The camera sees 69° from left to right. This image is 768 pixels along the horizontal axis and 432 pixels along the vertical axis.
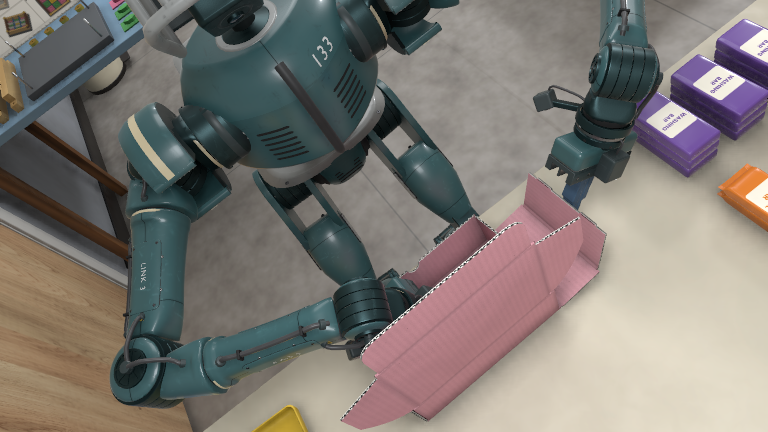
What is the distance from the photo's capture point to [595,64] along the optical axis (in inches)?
25.68

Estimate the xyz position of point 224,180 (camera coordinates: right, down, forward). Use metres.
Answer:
(-0.253, -0.056, 0.884)

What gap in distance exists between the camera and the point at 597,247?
76.0 centimetres

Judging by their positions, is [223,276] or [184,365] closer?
[184,365]

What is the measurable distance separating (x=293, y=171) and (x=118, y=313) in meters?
1.124

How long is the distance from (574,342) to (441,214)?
1.780 ft

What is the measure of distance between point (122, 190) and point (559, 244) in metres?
2.329

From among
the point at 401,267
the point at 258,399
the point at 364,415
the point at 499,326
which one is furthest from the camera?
the point at 401,267

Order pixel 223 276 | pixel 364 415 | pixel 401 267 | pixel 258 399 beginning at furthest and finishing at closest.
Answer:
pixel 223 276, pixel 401 267, pixel 258 399, pixel 364 415

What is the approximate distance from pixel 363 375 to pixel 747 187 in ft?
1.954

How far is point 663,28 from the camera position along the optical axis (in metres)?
1.920

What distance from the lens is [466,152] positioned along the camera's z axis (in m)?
1.962

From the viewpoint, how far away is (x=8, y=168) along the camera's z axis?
1.894m

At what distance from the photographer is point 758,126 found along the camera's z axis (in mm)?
819

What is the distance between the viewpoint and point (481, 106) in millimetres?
2040

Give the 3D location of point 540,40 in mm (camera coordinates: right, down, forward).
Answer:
(588, -659, 2093)

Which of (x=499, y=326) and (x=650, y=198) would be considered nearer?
(x=499, y=326)

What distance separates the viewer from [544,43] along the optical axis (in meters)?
2.079

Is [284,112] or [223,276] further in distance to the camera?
[223,276]

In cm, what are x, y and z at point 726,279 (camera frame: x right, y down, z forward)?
(45.0, 8.4, 73.3)

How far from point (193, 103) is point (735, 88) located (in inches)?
30.66

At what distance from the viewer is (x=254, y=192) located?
2242mm

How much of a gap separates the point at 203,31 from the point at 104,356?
1207 mm
